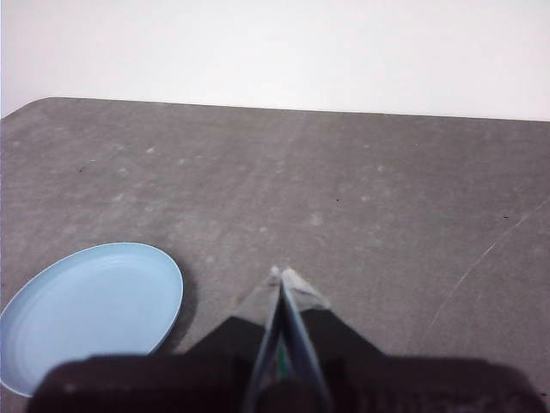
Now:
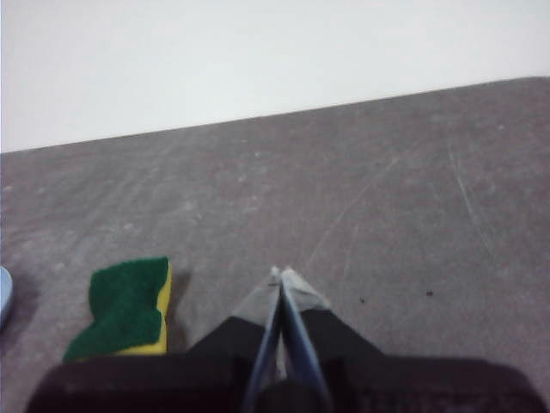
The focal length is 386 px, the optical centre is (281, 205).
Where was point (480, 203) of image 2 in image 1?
out of view
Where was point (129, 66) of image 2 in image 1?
[266, 44]
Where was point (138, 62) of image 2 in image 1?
[276, 42]
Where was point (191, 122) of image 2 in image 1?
[312, 106]
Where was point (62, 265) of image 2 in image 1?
[212, 259]
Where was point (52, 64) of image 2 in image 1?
[196, 30]
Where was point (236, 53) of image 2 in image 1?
[376, 49]
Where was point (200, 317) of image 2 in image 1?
hidden
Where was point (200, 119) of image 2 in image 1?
[322, 104]
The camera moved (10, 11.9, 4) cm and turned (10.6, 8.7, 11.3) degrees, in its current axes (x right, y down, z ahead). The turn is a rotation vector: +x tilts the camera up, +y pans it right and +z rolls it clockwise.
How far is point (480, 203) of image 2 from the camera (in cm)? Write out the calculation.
Match in image 1: out of view, so can't triangulate
Depth ≈ 40.3 cm
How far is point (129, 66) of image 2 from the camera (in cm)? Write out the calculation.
Match in image 1: (266, 44)
Lens distortion: small
Without the rotation = (266, 44) rotated by (-10.6, -8.7, -11.3) degrees = (186, 131)
Disparity in y = 131 − 66 = 65 px
Pixels from centre = 131 − 205 = -74 px
Depth = (focal length × move down − pixels from centre × move ahead) / disparity = (386 × 11.9 − (-74) × 4) / 65 = (4593.4 − (-296)) / 65 = 4889.4 / 65 = 75.2 cm
